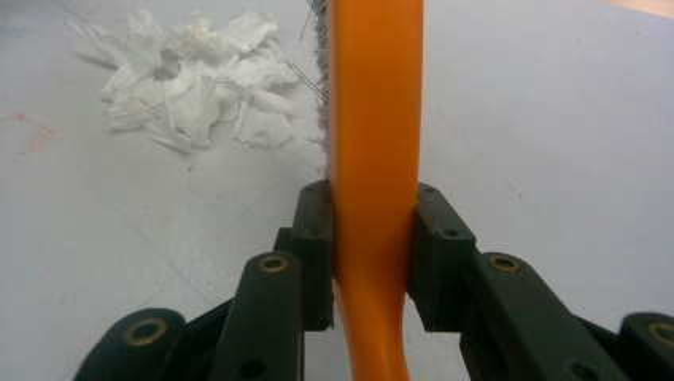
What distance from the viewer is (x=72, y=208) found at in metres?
0.20

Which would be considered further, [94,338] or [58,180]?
[58,180]

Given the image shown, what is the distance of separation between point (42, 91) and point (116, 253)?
0.567 feet

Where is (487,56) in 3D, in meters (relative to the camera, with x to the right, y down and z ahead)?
(0.115, -0.103, 0.263)

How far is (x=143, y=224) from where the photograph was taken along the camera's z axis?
18.8 cm

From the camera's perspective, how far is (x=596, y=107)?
0.749ft

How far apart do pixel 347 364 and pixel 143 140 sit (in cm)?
18.4

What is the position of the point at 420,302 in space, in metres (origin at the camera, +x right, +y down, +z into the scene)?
(0.021, 0.027, 0.084)

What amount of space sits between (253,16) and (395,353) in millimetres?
304

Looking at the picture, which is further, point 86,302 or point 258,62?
point 258,62

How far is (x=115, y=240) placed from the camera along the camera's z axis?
0.599ft

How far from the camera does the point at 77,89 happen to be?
25.9 cm

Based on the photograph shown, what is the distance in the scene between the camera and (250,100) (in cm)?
24.2

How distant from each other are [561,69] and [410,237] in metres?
0.24

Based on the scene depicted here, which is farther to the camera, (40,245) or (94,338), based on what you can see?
(40,245)

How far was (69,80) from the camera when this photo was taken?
26.6 cm

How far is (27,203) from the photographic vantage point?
7.82 inches
